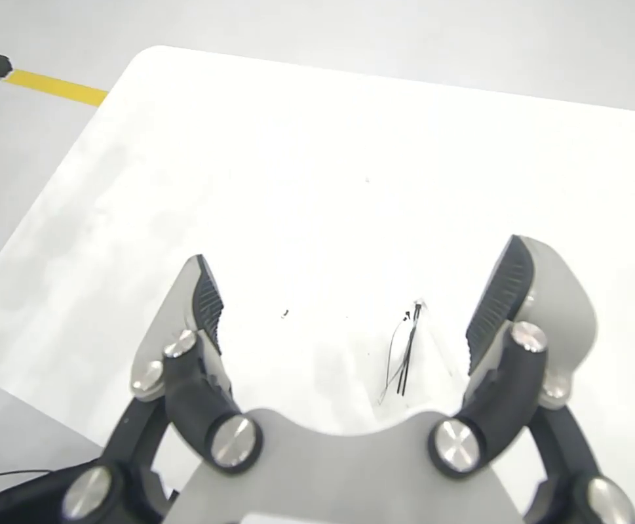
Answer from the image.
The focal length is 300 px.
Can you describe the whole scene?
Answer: A grey and black two-fingered gripper is held open over a mostly empty white table. A few thin, dark, wire-like pieces lie between its fingers, along with some tiny dark specks. Beyond the table is a pale grey floor with a strip of yellow on the left.
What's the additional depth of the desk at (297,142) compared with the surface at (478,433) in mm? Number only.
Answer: 379
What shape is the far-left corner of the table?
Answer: The corner is rounded.
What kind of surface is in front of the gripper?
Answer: It is a plain white tabletop with some faint grey smudges.
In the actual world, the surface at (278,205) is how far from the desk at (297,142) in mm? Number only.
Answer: 108
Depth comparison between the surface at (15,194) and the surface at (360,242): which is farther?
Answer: surface at (15,194)
